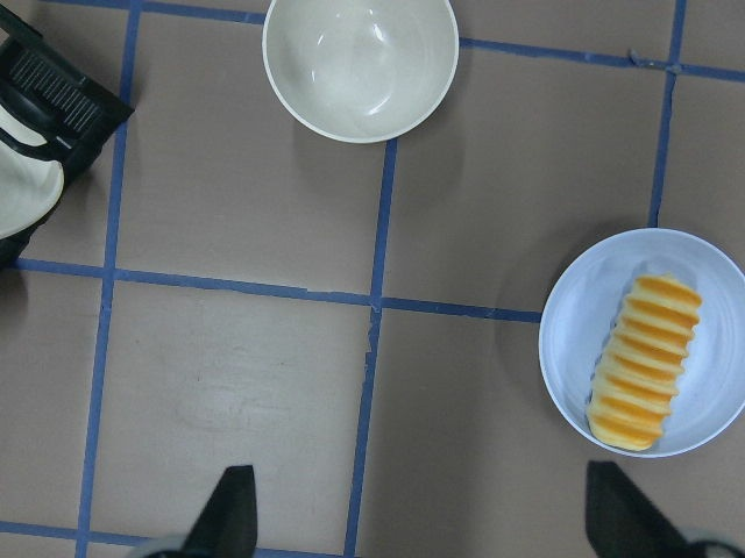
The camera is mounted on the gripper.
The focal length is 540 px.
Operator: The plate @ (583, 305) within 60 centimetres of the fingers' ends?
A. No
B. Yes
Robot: B.
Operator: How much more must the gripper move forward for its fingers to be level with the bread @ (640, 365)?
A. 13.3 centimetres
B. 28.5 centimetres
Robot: B.
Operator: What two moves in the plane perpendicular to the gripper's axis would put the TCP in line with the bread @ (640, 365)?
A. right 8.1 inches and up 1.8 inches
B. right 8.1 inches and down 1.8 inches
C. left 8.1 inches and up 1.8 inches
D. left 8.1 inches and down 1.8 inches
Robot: B.
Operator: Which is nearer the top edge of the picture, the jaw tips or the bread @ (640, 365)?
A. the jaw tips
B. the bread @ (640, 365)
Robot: B.
